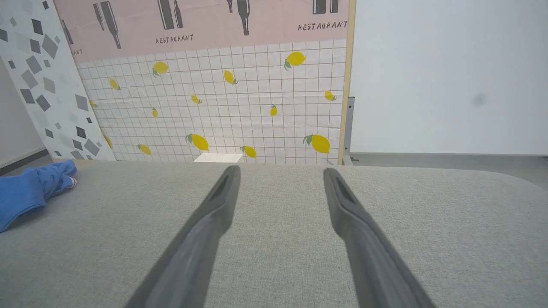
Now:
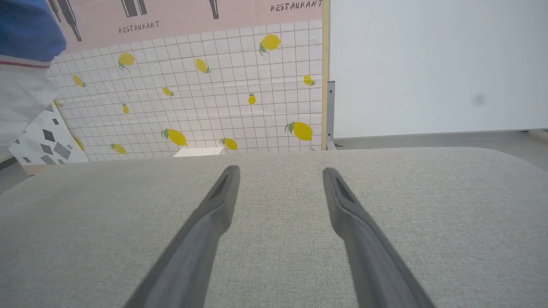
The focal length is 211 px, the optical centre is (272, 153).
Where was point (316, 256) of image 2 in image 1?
[339, 262]
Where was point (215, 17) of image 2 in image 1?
[246, 33]
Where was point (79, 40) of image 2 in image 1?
[119, 47]
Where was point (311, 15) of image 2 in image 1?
[336, 35]
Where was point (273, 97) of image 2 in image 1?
[294, 109]
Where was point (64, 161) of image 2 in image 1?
[93, 157]
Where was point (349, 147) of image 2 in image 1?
[366, 162]
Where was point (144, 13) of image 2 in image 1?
[180, 26]
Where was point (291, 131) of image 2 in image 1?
[309, 143]
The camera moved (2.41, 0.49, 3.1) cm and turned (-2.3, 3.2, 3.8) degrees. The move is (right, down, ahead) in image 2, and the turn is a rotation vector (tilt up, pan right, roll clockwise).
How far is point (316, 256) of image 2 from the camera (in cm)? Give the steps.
In image 1: (339, 262)
Lens distortion: small
Without the rotation = (339, 262) rotated by (2.3, -3.2, -3.8) degrees = (332, 246)
Disparity in x = 332 - 316 = 16 px
Pixels from centre = 332 - 272 = 60 px
Depth = (focal length * move right - pixels from centre * move ahead) / disparity = (211 * 2.41 - 60 * 3.1) / 16 = (508.51 - 186) / 16 = 322.51 / 16 = 20.2 cm
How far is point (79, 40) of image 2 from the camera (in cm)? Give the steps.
In image 1: (119, 47)
Lens distortion: too large to triangulate
Depth ≈ 77.7 cm
